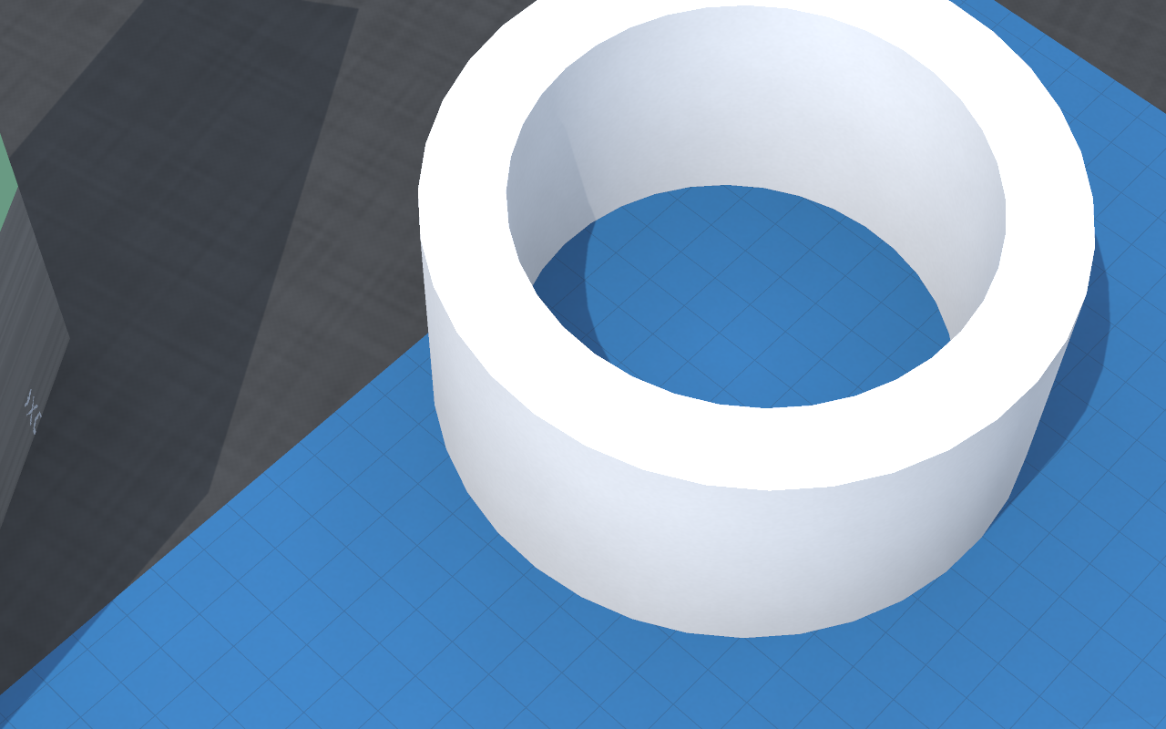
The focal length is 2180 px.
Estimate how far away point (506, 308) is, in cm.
32.0
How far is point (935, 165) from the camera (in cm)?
35.9
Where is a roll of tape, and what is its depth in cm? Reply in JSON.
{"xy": [791, 121], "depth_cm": 37.5}
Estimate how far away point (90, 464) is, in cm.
36.1
